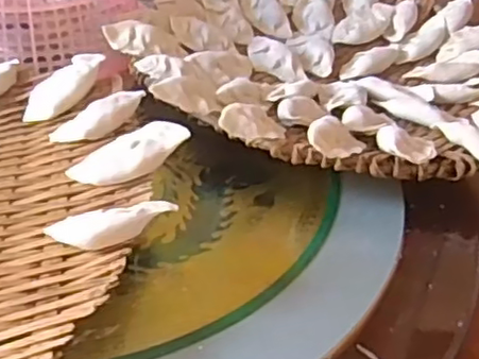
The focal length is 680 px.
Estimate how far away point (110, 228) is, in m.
0.385
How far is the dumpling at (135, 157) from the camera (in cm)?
45.1
